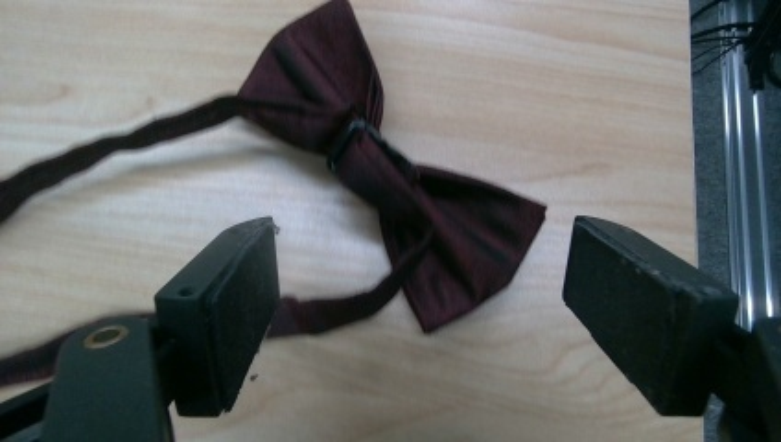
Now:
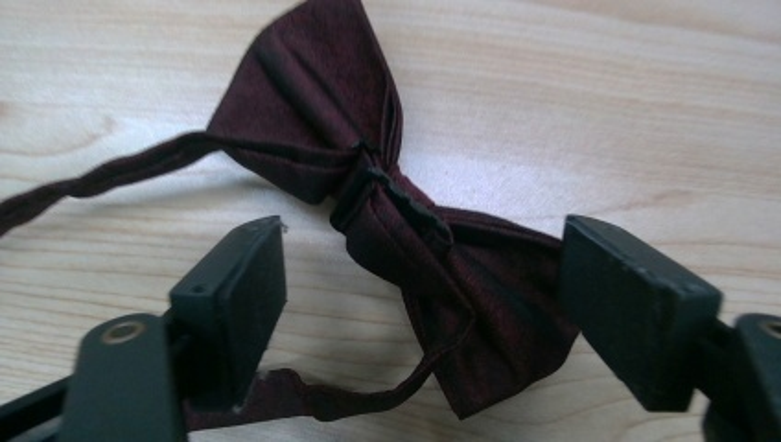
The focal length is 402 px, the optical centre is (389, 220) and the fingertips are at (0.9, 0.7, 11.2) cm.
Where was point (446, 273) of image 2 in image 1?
[415, 197]
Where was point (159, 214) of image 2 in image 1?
[187, 173]
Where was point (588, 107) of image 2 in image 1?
[529, 100]
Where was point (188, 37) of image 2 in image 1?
[217, 42]
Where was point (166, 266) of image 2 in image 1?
[190, 214]
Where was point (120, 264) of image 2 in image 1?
[151, 212]
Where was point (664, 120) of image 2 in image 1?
[588, 111]
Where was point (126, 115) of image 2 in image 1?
[165, 97]
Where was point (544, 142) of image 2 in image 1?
[496, 124]
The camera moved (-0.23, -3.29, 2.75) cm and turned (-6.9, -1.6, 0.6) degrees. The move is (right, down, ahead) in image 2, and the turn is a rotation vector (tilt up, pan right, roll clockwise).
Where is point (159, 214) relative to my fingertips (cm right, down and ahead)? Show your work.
Match in image 1: (187, 173)
Lens distortion: small
Corrected for the turn = (187, 173) rotated by (6.9, 1.6, -0.6) degrees = (196, 126)
Disparity in y = 126 − 214 = -88 px
Pixels from centre = 126 − 220 = -94 px
Depth = (focal length × move down − pixels from centre × move ahead) ÷ disparity = (402 × (-3.29) − (-94) × 2.75) ÷ (-88) = (-1322.58 − (-258.5)) ÷ (-88) = -1064.08 ÷ (-88) = 12.1 cm
Right of the camera = (x − centre x) × depth ÷ focal length = (159 − 389) × 12.1 ÷ 402 = -6.9 cm
Down from the camera = (y − centre y) × depth ÷ focal length = (214 − 220) × 12.1 ÷ 402 = -0.2 cm
Offset = (right, down, depth) − fingertips = (-6.9, -0.2, 12.1) − (0.9, 0.7, 11.2) = (-7.8, -0.9, 0.9) cm
Is that point where the fingertips would close? no
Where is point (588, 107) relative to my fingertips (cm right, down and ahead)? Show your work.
Match in image 1: (529, 100)
Lens distortion: small
Corrected for the turn = (529, 100) rotated by (6.9, 1.6, -0.6) degrees = (547, 42)
Disparity in y = 42 − 107 = -65 px
Pixels from centre = 42 − 220 = -178 px
Depth = (focal length × move down − pixels from centre × move ahead) ÷ disparity = (402 × (-3.29) − (-178) × 2.75) ÷ (-65) = (-1322.58 − (-489.5)) ÷ (-65) = -833.08 ÷ (-65) = 12.8 cm
Right of the camera = (x − centre x) × depth ÷ focal length = (588 − 389) × 12.8 ÷ 402 = 6.3 cm
Down from the camera = (y − centre y) × depth ÷ focal length = (107 − 220) × 12.8 ÷ 402 = -3.6 cm
Offset = (right, down, depth) − fingertips = (6.3, -3.6, 12.8) − (0.9, 0.7, 11.2) = (5.4, -4.3, 1.6) cm
Is that point where the fingertips would close? no
